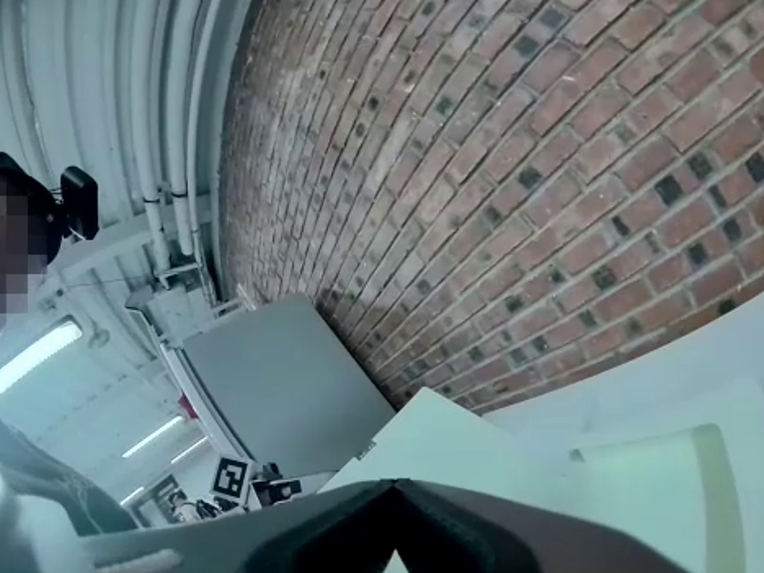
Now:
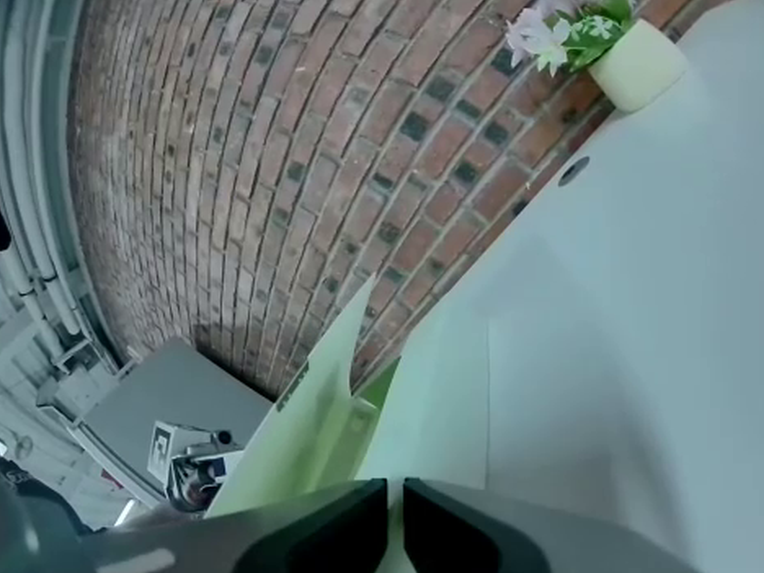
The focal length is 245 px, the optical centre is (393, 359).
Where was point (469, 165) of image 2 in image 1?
[702, 248]
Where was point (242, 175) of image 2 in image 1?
[460, 157]
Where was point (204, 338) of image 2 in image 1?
[329, 305]
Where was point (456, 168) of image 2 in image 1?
[690, 246]
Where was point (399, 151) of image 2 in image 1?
[647, 205]
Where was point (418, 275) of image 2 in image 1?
[612, 329]
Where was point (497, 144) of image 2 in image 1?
[729, 240]
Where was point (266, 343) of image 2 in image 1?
[401, 333]
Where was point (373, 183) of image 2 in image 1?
[609, 224]
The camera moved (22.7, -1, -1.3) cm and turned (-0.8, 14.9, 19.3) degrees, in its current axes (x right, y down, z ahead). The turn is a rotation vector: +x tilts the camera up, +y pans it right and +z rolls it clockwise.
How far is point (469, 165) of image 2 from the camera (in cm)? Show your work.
Same point in image 1: (702, 248)
Lens distortion: too large to triangulate
Depth ≈ 34.4 cm
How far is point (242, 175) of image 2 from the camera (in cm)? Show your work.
Same point in image 1: (460, 157)
Lens distortion: too large to triangulate
Depth ≈ 42.9 cm
